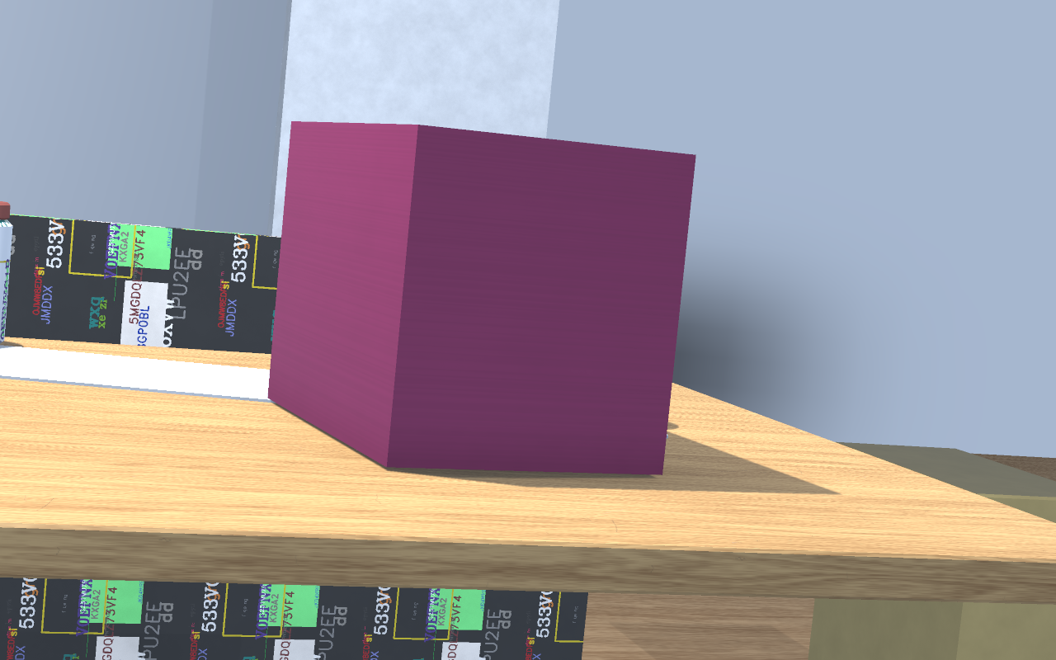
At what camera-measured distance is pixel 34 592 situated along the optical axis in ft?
6.27

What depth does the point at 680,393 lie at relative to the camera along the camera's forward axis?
69.47 inches

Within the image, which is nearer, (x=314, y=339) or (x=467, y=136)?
(x=467, y=136)

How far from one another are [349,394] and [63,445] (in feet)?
0.66

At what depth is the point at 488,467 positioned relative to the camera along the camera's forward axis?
1176 millimetres

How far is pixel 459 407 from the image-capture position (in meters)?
1.16

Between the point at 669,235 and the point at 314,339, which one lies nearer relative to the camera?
the point at 669,235

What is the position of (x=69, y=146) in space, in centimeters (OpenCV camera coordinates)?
(-120.8, -48.4, 470.8)

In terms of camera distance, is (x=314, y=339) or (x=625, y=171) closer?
(x=625, y=171)

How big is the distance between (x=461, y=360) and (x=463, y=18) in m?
3.73

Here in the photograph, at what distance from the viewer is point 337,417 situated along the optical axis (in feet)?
4.10

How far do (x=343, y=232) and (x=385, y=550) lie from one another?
372 mm

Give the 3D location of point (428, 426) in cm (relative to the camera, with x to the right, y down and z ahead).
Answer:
(-6.4, 6.3, 115.6)

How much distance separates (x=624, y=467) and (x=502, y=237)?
0.599 feet

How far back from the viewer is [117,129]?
487.1 cm

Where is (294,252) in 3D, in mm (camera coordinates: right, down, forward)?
(-180, -59, 1375)

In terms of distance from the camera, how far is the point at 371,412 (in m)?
1.18

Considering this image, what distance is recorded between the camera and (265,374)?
1.57 meters

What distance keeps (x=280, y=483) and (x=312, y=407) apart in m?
0.24

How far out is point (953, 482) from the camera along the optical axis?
8.457ft

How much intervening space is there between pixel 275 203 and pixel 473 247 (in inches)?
142.04
